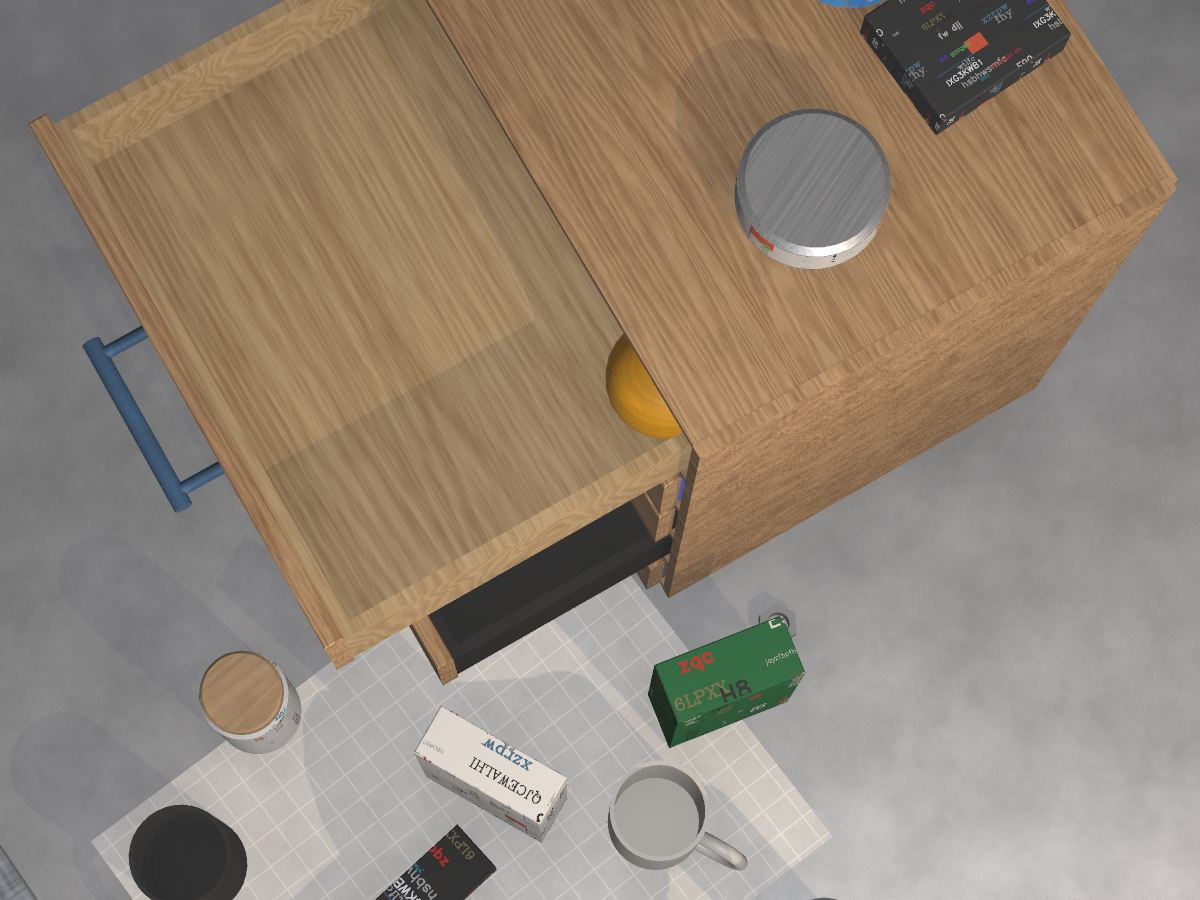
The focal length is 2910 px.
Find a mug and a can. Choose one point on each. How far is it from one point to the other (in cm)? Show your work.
Mug: pixel (664, 818), depth ≈ 206.7 cm
Can: pixel (812, 188), depth ≈ 160.1 cm
Difference in the image plane ≈ 41.1 cm
Depth difference = 206.7 − 160.1 = 46.6 cm
Total distance = √(difference in the image plane² + depth difference²) = √(41.1² + 46.6²) = 62.1 cm
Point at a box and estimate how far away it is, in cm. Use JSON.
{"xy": [725, 681], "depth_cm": 192.4}
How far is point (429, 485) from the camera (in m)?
1.699
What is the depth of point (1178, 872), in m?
2.068
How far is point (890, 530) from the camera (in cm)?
211.5
